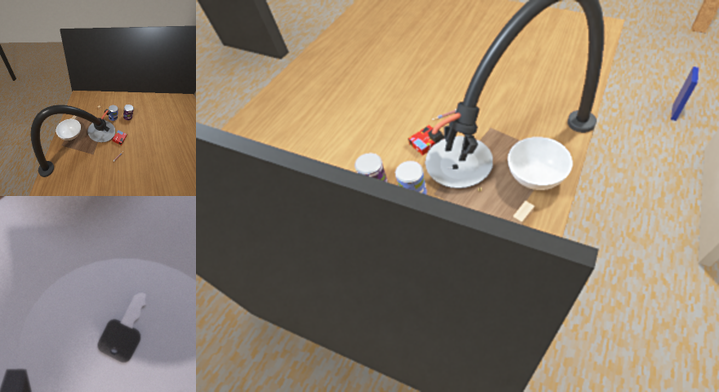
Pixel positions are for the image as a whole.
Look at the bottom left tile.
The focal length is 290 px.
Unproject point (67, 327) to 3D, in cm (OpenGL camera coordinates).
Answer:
(-1.6, -1.7, -15.1)

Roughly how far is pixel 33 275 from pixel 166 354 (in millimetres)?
77

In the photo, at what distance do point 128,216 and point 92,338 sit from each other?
0.207 feet

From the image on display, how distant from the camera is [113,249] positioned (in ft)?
0.457

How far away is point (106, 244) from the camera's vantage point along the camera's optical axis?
138 millimetres

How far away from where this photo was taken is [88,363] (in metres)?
0.152

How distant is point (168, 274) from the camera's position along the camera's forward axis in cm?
13.9

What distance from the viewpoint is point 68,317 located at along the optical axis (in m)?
0.150

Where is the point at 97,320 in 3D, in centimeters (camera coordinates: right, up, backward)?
(0.0, -1.3, -14.8)

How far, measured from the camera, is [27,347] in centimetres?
15.6

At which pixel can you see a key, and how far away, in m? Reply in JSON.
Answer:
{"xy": [123, 332], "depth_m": 0.143}

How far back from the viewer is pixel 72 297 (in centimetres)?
14.8

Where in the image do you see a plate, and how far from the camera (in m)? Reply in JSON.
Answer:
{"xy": [87, 278], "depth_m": 0.145}

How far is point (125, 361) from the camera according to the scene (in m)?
0.145

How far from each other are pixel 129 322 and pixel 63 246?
0.160 ft

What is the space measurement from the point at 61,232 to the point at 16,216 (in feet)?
0.071
